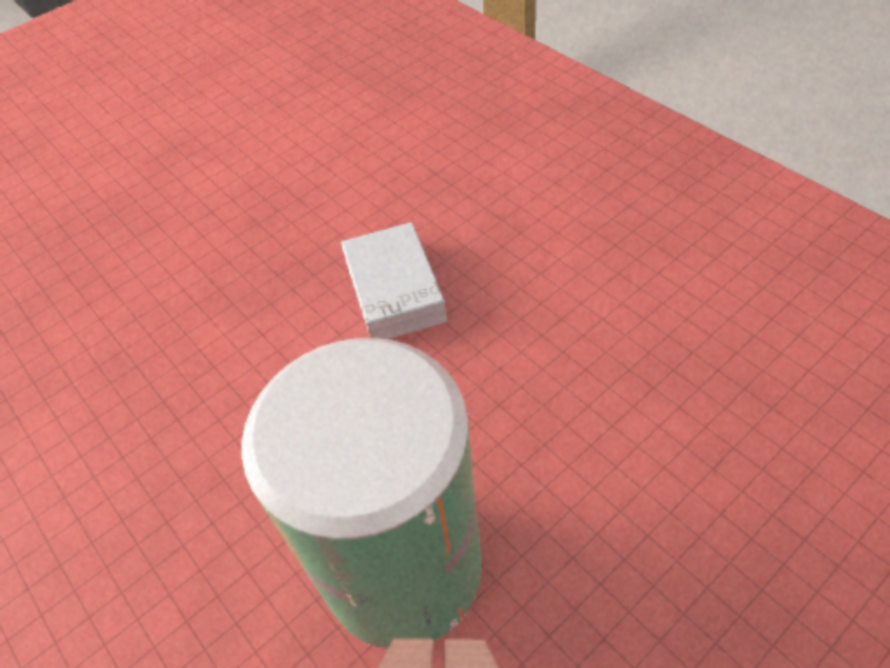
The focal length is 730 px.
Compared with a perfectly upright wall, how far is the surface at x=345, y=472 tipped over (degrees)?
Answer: around 90°
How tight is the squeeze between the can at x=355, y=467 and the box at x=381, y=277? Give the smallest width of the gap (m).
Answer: around 0.09 m
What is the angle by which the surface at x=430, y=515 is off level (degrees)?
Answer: around 89°
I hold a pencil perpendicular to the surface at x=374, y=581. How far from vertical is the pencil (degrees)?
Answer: around 90°
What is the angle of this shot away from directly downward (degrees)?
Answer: around 38°
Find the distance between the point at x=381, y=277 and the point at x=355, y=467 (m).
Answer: around 0.19 m
